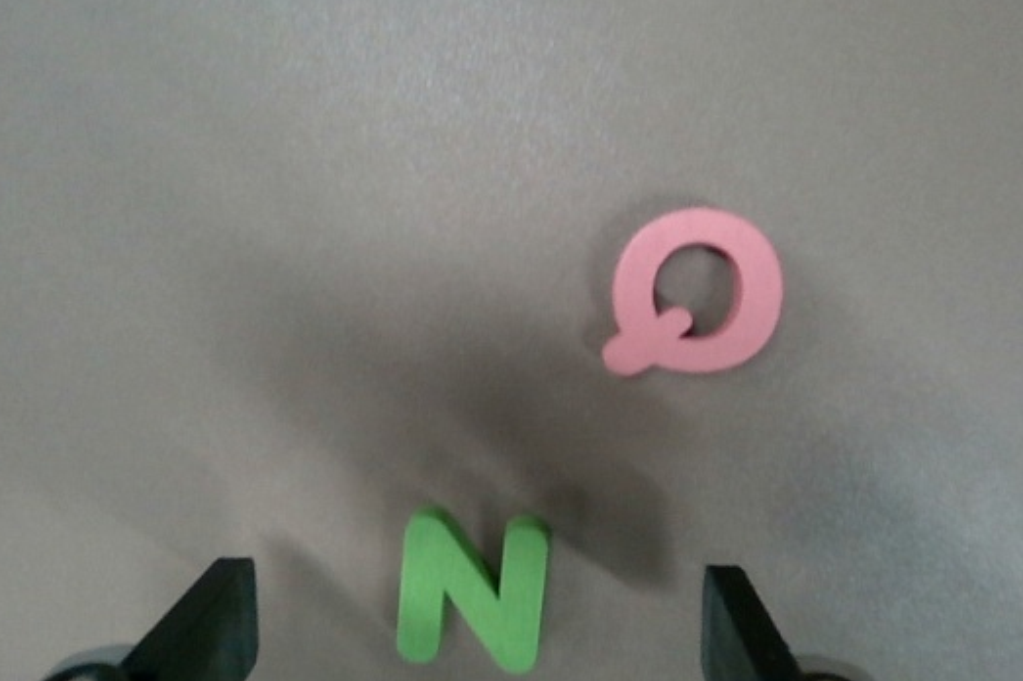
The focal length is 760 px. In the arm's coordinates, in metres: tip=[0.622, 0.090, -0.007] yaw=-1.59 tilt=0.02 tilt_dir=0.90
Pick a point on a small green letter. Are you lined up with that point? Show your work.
Small green letter: pixel (441, 564)
Going straight down, the gripper lands at: (480, 600)
Gap right in the picture ≈ -0.007 m
Gap up in the picture ≈ 0.012 m
Picture right, in the arm's axes = (cos(yaw), sin(yaw)) = (cos(-1.59), sin(-1.59)) = (-0.019, -1.000)
Picture up, in the arm's axes = (-sin(yaw), cos(yaw)) = (1.000, -0.019)
Move = gap right * picture right + gap up * picture up = -0.007 * (-0.019, -1.000) + 0.012 * (1.000, -0.019) = (0.012, 0.007) m
Goal = tip + move = (0.622, 0.090) + (0.012, 0.007) = (0.634, 0.097) m
Distance to move = sqrt(0.012^2 + 0.007^2) = 0.014 m
Lined up (within 0.02 m)? 0.014 < 0.02, so yes
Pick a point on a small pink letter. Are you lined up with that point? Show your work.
Small pink letter: pixel (650, 339)
Going straight down, the gripper lands at: (480, 600)
Gap right in the picture ≈ 0.036 m
Gap up in the picture ≈ 0.058 m
Picture right, in the arm's axes = (cos(yaw), sin(yaw)) = (cos(-1.59), sin(-1.59)) = (-0.019, -1.000)
Picture up, in the arm's axes = (-sin(yaw), cos(yaw)) = (1.000, -0.019)
Move = gap right * picture right + gap up * picture up = 0.036 * (-0.019, -1.000) + 0.058 * (1.000, -0.019) = (0.057, -0.037) m
Goal = tip + move = (0.622, 0.090) + (0.057, -0.037) = (0.679, 0.053) m
Distance to move = sqrt(0.057^2 + (-0.037)^2) = 0.068 m
Lined up (within 0.02 m)? 0.068 >= 0.02, so no
